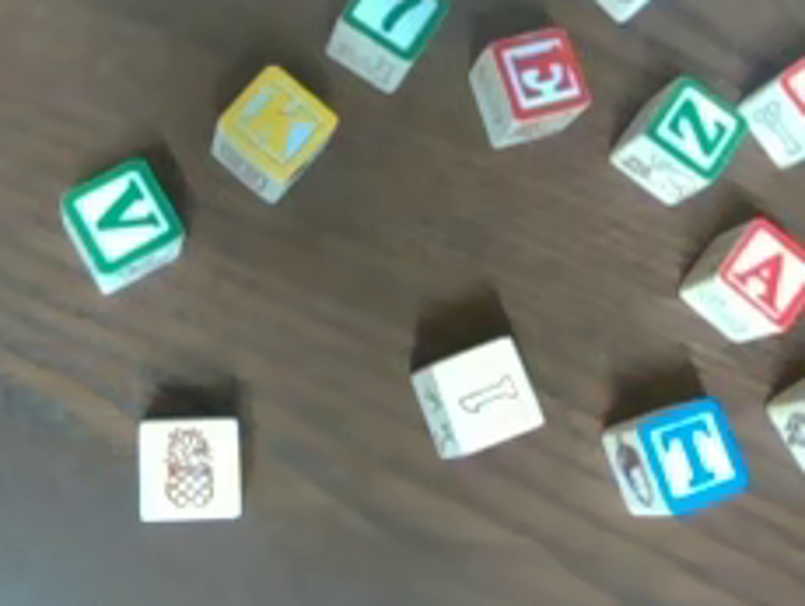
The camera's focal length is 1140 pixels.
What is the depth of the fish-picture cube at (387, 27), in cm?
39.3
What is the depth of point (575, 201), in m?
0.417
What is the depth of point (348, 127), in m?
0.414
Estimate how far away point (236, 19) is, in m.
0.419
